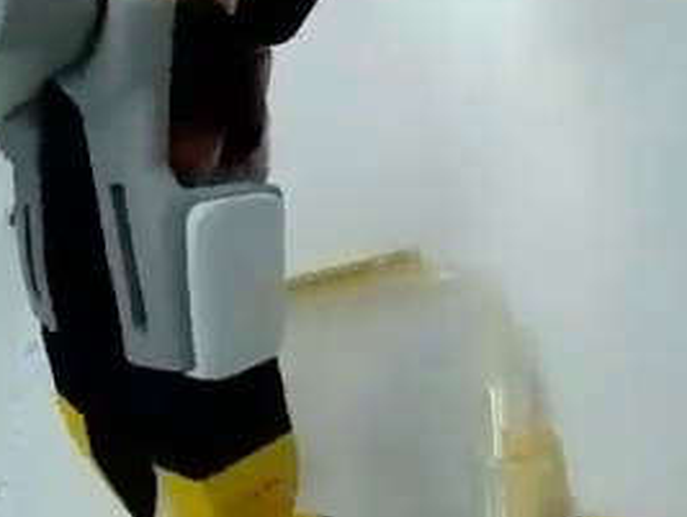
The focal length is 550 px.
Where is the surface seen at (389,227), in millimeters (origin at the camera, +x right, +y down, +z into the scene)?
(24, -16, 281)

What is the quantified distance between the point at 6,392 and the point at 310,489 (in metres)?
0.328

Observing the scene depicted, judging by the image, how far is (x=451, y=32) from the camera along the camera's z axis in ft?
1.214

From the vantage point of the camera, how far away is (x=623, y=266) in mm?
205

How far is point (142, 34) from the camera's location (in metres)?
0.077

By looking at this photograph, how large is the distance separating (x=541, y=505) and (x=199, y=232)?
15.4 cm

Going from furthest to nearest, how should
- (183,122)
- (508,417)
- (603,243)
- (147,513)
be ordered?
(603,243) → (508,417) → (147,513) → (183,122)

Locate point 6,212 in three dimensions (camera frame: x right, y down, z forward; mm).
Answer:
(-470, -64, 645)

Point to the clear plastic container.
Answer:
[410,482]

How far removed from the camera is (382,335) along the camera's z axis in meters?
0.245

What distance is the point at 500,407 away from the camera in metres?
0.198

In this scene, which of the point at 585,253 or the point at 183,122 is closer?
the point at 183,122

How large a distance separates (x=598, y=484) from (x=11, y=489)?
15.10 inches

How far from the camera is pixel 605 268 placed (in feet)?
0.686

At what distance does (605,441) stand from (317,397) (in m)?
0.127

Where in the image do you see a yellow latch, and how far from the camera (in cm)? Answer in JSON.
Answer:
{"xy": [528, 497], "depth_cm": 17.3}

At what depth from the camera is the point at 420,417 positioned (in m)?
0.213

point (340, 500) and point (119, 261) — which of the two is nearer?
point (119, 261)

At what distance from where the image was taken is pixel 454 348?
0.223 metres
